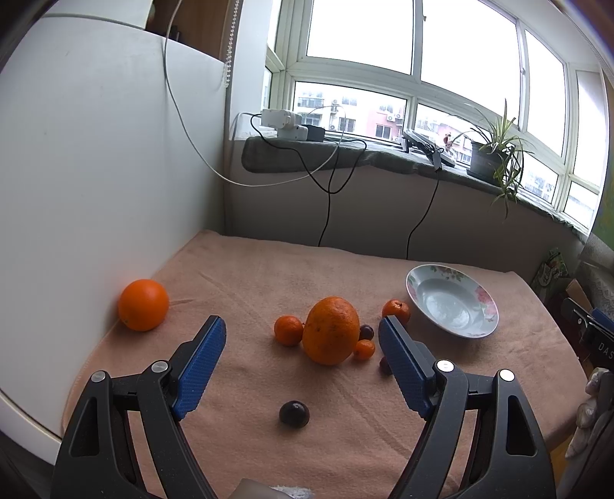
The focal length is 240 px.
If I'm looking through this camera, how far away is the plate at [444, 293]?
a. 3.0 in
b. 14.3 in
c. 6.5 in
b. 14.3 in
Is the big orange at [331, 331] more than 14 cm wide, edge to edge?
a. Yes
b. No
b. No
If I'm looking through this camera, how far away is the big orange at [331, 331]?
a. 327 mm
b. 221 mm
b. 221 mm
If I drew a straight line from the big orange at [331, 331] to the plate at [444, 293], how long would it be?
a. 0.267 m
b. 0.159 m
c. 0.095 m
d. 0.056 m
a. 0.267 m
